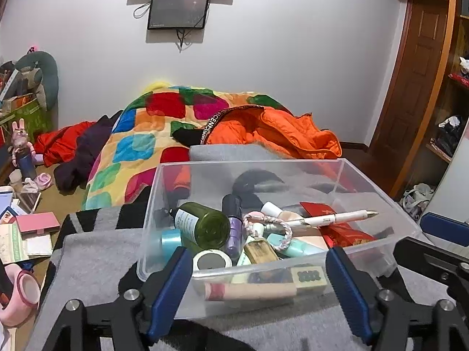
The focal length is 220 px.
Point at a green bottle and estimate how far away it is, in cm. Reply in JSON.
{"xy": [204, 225], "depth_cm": 20.4}
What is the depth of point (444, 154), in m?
1.063
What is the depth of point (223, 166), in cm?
26.2
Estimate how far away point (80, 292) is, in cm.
15.1
